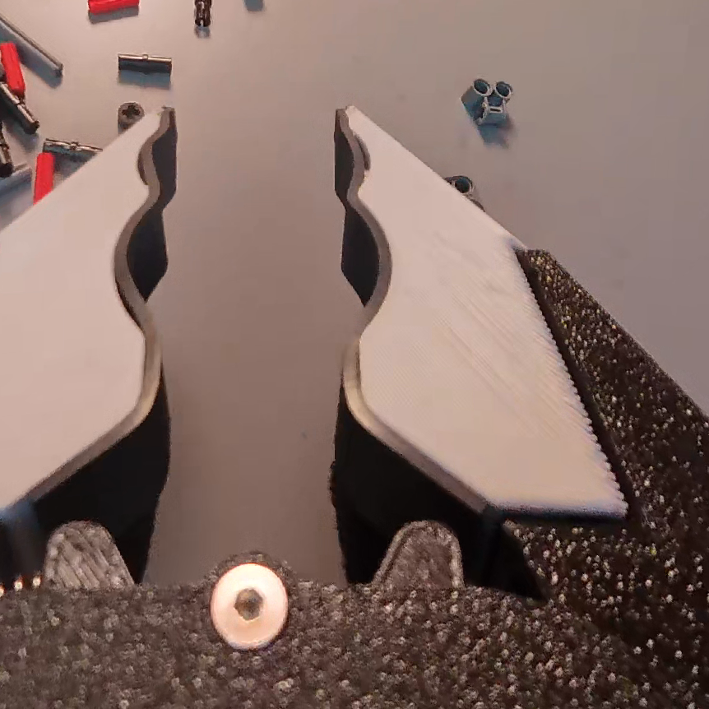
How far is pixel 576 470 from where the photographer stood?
0.246 feet

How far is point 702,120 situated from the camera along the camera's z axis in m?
0.251

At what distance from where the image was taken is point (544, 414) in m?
0.079

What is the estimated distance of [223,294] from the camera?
6.83 inches

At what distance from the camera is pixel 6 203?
158mm

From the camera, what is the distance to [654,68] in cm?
25.1

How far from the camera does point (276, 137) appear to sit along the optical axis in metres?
0.190

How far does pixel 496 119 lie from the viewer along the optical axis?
0.216 meters
